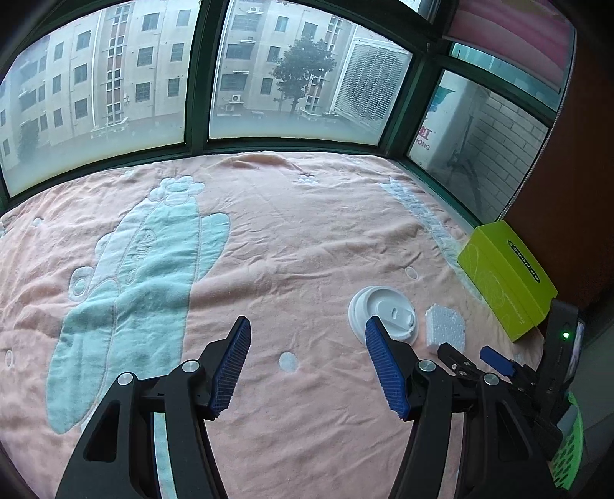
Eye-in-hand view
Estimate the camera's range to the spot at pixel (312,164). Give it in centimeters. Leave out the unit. 51.4
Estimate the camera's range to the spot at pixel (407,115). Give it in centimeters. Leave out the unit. 60.8
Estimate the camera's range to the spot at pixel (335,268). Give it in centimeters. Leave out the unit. 31.1
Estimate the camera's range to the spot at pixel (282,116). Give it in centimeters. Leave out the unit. 51.9
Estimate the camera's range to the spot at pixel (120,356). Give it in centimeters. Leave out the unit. 16.5
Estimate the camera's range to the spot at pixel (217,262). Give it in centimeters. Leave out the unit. 27.4
